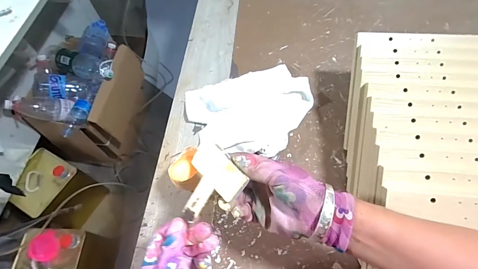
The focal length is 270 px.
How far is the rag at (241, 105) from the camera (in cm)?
51.7
